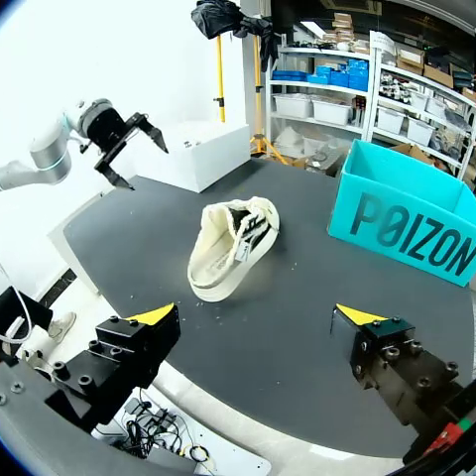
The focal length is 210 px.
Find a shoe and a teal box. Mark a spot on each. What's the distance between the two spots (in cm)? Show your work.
Shoe: at (240, 230), depth: about 32.6 cm
Teal box: at (401, 208), depth: about 31.9 cm
Gap in the image plane: about 29.6 cm
Depth gap = 32.6 - 31.9 = 0.7 cm
Distance = sqrt(gap in the image plane^2 + depth gap^2) = sqrt(29.6^2 + 0.7^2) = 29.6 cm
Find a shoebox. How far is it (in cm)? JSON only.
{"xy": [207, 151], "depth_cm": 56.3}
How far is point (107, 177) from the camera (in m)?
0.29
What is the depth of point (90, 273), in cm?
37.5
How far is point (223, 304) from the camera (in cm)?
33.2
